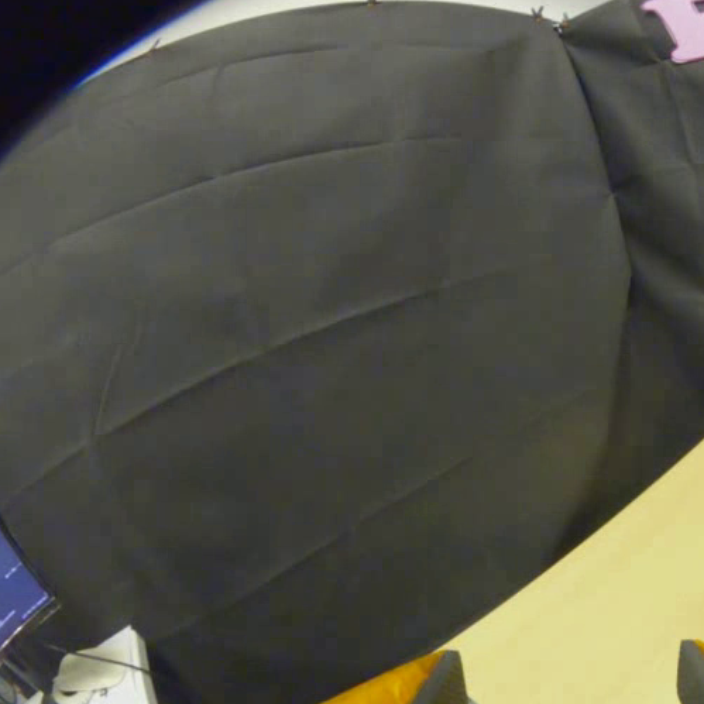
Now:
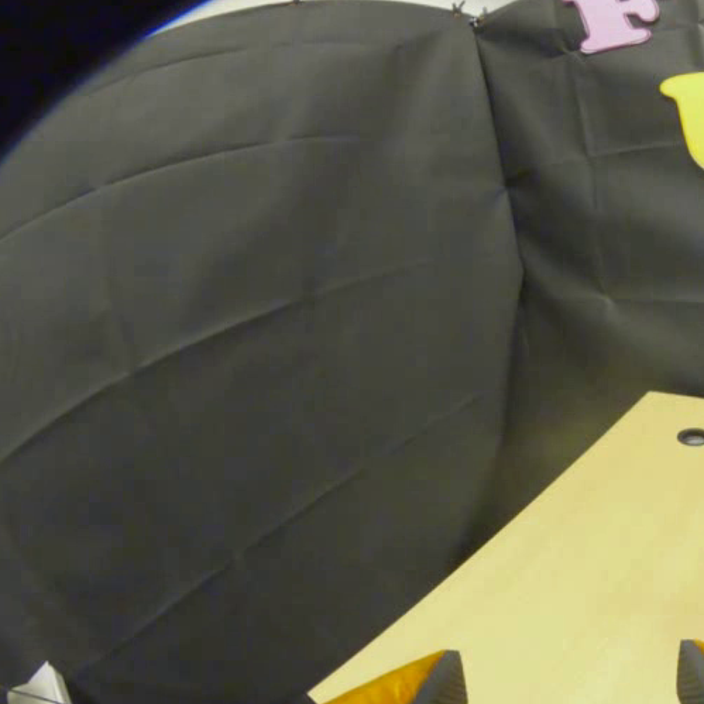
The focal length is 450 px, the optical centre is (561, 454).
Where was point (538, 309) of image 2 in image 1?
[646, 309]
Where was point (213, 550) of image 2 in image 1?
[328, 525]
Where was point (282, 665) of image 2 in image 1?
[379, 641]
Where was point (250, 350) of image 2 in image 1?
[377, 338]
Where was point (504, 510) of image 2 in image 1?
[607, 502]
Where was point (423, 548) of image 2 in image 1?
[529, 534]
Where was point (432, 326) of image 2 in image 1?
[549, 322]
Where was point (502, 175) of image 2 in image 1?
[608, 179]
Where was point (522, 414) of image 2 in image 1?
[630, 410]
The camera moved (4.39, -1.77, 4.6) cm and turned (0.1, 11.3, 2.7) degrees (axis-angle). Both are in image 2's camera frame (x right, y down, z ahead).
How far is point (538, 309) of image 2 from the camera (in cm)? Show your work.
In image 1: (646, 309)
Lens distortion: too large to triangulate
Estimated depth ≈ 106.0 cm
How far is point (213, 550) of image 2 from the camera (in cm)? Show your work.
In image 1: (328, 525)
Lens distortion: too large to triangulate
Estimated depth ≈ 56.5 cm
